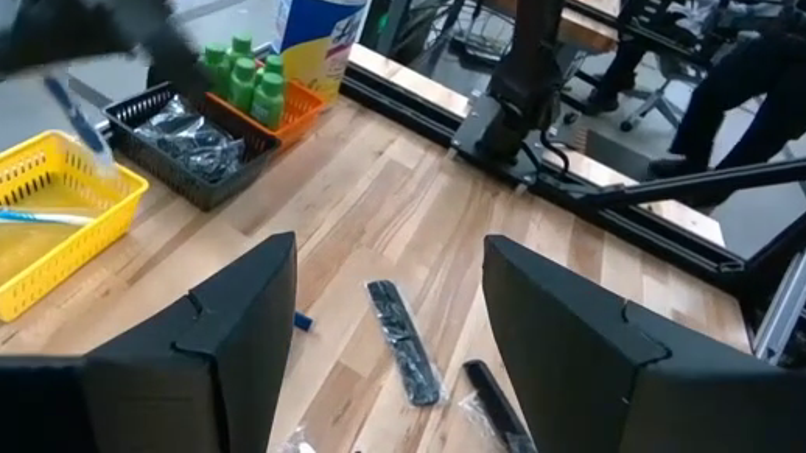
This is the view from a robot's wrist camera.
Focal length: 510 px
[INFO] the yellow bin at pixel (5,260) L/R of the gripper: left
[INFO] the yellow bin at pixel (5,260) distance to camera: 0.405 meters
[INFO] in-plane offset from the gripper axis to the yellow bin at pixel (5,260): left by 0.287 meters / down by 0.147 meters
